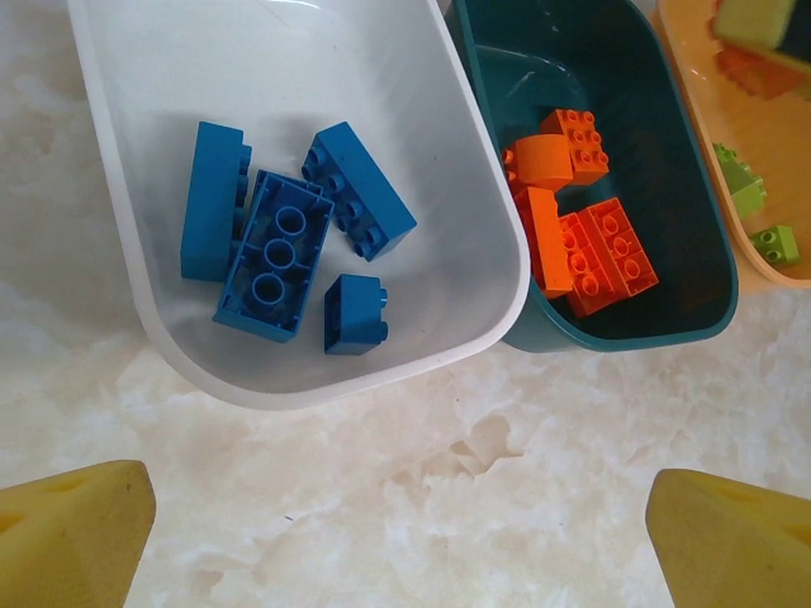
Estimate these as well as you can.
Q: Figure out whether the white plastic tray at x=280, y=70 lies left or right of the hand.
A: Easy: left.
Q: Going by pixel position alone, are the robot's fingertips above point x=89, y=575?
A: Yes.
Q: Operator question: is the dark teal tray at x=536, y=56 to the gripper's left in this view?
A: No.
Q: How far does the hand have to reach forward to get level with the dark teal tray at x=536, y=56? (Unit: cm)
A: Roughly 34cm.
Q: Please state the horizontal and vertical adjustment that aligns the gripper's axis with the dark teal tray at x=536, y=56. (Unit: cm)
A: Shift 10cm right and 8cm up.
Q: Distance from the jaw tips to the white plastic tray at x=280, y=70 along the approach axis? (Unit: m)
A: About 0.24m along the axis.
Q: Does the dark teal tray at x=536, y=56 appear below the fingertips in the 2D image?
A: No.
